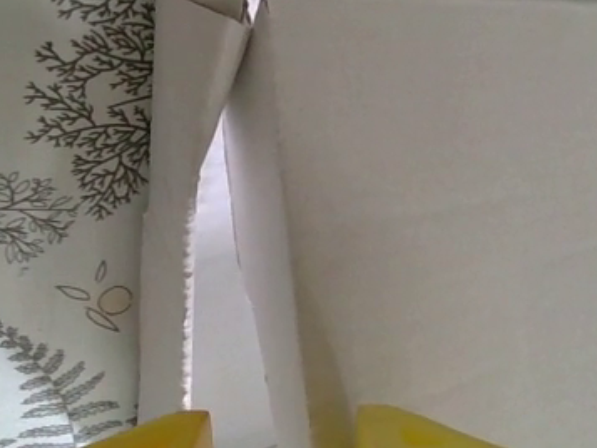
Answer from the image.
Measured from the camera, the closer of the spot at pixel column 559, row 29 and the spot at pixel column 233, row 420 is the spot at pixel column 559, row 29.
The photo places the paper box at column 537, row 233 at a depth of 4.7 inches.
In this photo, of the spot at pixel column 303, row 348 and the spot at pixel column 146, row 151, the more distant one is the spot at pixel column 146, row 151.
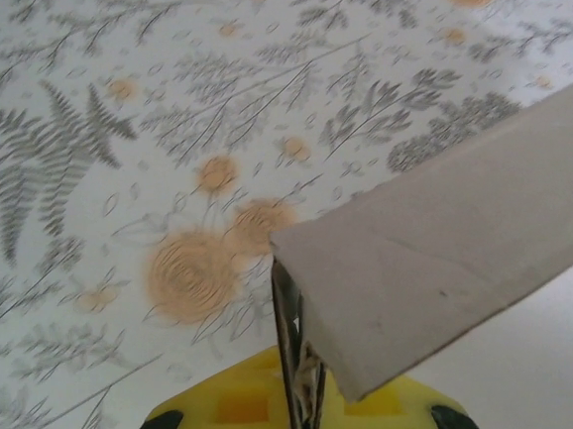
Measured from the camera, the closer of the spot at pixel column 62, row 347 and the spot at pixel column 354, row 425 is the spot at pixel column 354, row 425.
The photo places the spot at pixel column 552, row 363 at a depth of 6.9 inches.
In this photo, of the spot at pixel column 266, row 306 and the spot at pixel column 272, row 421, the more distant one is the spot at pixel column 266, row 306.
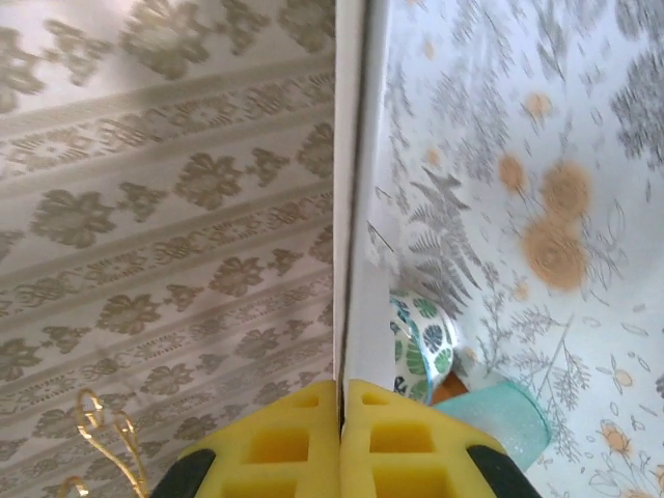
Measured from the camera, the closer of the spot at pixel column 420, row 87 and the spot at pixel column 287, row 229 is the spot at pixel column 420, row 87.
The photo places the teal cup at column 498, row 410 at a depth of 11.1 inches.
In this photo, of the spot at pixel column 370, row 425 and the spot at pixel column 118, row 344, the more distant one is the spot at pixel column 118, row 344.
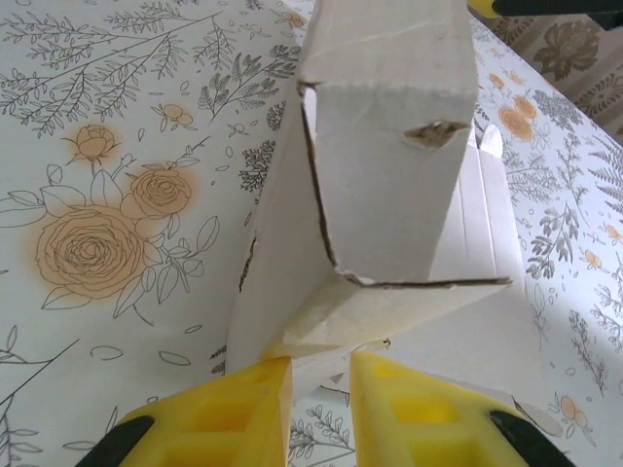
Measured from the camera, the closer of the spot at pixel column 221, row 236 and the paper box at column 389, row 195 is the paper box at column 389, row 195.
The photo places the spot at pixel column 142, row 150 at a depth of 7.4 inches.
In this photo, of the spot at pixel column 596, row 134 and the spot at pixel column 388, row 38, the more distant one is the spot at pixel column 596, row 134.
